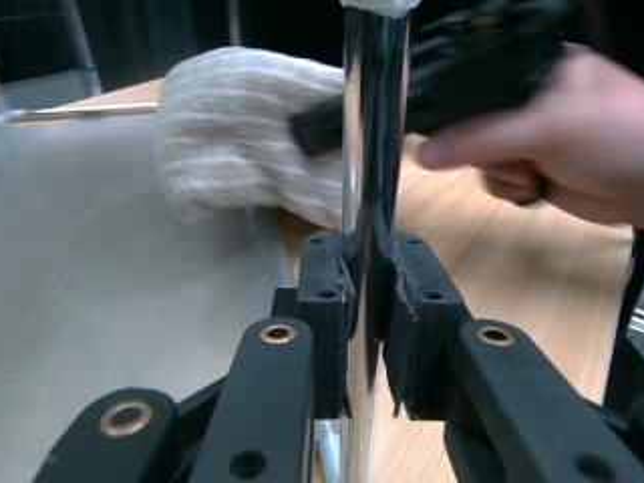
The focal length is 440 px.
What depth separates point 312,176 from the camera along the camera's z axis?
0.806 feet

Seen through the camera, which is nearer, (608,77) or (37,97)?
(608,77)

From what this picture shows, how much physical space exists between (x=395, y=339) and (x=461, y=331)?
0.017m

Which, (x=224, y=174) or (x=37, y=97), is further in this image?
(x=37, y=97)

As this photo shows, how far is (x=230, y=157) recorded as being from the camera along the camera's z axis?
23.9 cm

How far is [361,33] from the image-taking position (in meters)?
0.073

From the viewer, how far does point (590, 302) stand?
25.9cm

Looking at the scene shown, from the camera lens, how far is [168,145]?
23.5cm

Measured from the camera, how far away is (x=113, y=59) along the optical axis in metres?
1.914

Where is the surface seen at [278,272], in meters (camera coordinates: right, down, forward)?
(-0.028, 0.020, 0.278)

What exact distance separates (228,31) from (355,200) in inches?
56.62

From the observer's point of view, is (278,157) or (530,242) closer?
(278,157)

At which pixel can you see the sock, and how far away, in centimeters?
(244, 131), 23.8 centimeters

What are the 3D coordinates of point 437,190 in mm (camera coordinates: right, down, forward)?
(98, -43, 369)

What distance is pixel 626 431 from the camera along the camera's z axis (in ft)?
0.196

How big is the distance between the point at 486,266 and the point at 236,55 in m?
0.201

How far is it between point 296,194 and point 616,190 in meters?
0.162

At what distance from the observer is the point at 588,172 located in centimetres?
20.7
